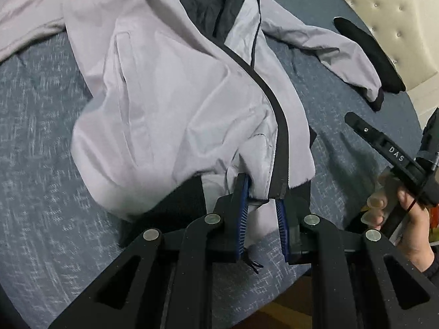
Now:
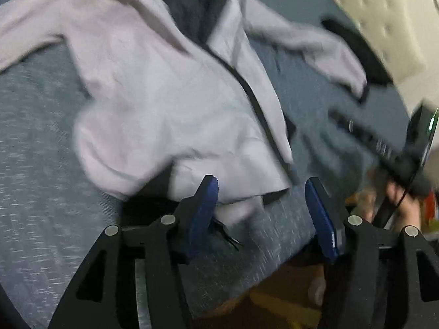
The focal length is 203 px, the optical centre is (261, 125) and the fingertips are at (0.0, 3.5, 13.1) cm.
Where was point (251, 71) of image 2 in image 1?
[270, 72]
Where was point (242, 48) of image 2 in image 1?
[260, 48]
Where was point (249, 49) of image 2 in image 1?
[267, 49]
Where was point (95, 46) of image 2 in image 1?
[98, 39]
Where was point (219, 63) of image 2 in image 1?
[238, 62]
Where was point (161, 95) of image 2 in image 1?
[174, 95]
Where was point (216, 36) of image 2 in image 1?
[234, 34]
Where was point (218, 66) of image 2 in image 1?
[236, 65]
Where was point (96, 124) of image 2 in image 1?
[98, 127]
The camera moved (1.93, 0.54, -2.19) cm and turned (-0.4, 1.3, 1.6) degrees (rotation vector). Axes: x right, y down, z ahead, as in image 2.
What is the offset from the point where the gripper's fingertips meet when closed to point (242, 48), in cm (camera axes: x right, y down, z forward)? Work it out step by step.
Same point in image 1: (260, 48)
Lens distortion: too large to triangulate
Depth by eye ≈ 30.0 cm
Right of the camera ≈ -3.0 cm
Down from the camera ≈ -11.9 cm
From the fingertips = (right, down, depth) − fingertips = (-3.0, -11.9, 30.0) − (0.0, 3.5, 13.1) = (-3.0, -15.4, 16.9) cm
Is that point where the fingertips would close? no
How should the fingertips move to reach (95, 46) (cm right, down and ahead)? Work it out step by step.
Same point in image 1: (98, 39)
Lens distortion: too large to triangulate
Depth by eye ≈ 17.1 cm
Right of the camera ≈ -20.3 cm
Down from the camera ≈ -9.6 cm
From the fingertips = (right, down, depth) − fingertips = (-20.3, -9.6, 17.1) − (0.0, 3.5, 13.1) = (-20.3, -13.1, 4.0) cm
Is that point where the fingertips would close? no
